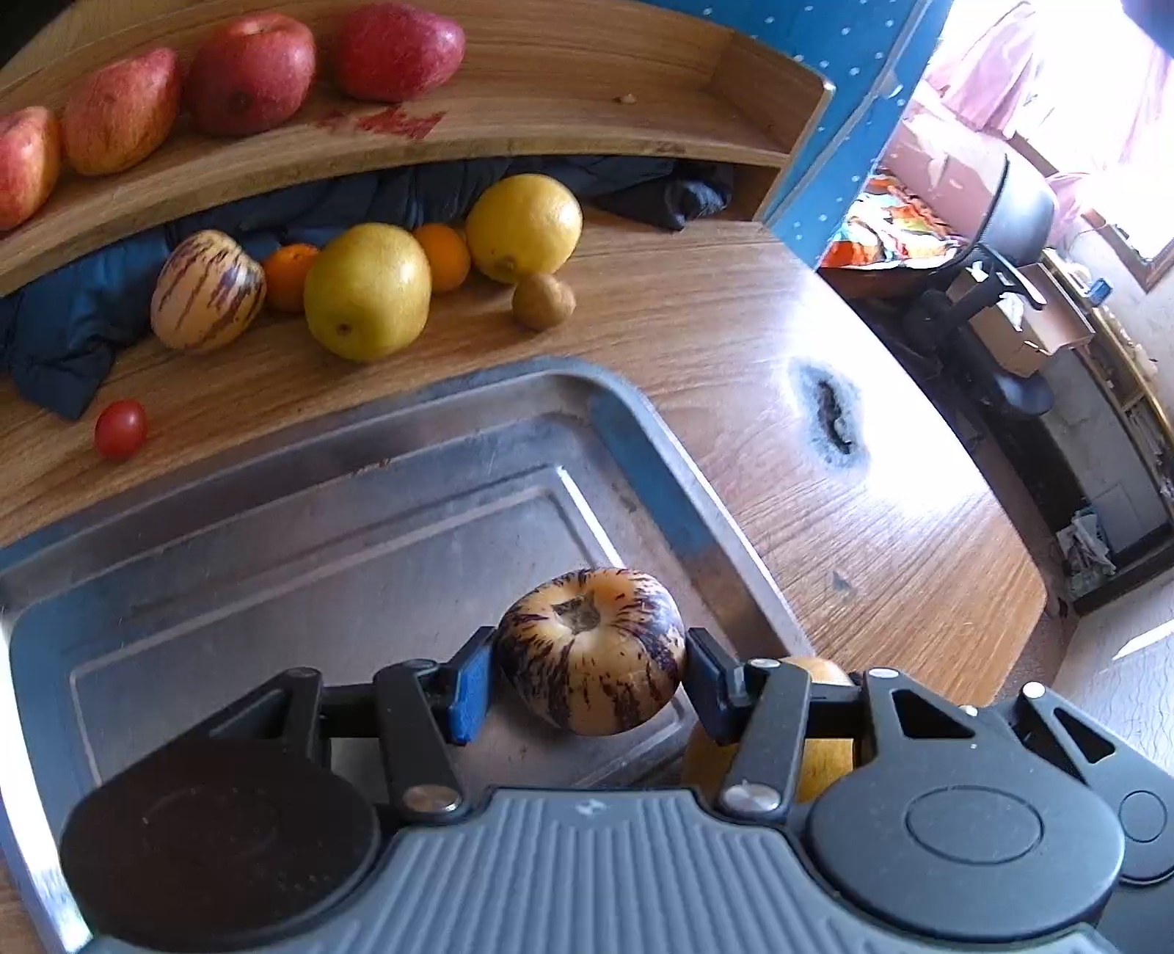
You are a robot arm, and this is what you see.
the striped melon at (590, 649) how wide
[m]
Approximately 0.045 m
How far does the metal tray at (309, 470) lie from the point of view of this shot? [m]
Approximately 0.175 m
